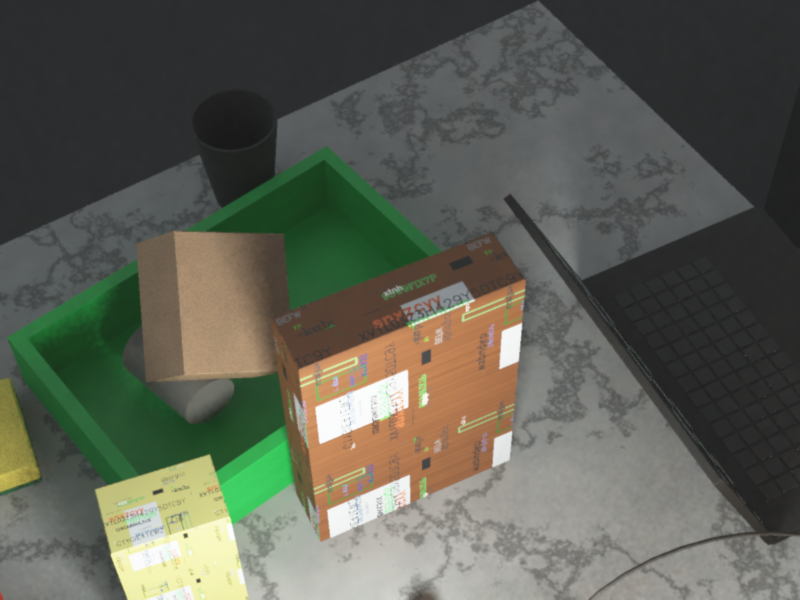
What's the 3D distance the laptop at x=713, y=351 to the box at x=172, y=535? Give it in centimetres. -> 58 centimeters
Which of these is closer to the viewer: the laptop at x=713, y=351 or the box at x=172, y=535? -> Closer: the box
What's the depth to the cup at x=235, y=130? Give it in centimetres. -> I'd say 152 centimeters.
what is distance of the spot at pixel x=225, y=389 to the camera
Give it in centimetres. -> About 134 centimeters.
Find out if the spot at pixel x=219, y=368 is farther than 300 centimeters from the camera
(yes/no) -> No
Which object has the greater depth, the spot at pixel x=57, y=45 or the spot at pixel x=134, y=375? -> It would be the spot at pixel x=57, y=45.
the depth at the spot at pixel x=505, y=415? Give it in centimetres. -> The spot at pixel x=505, y=415 sits about 127 centimeters away.
How far does the spot at pixel x=348, y=475 lie from the point of view of this shot? Give it in centimetres. -> 122 centimeters.
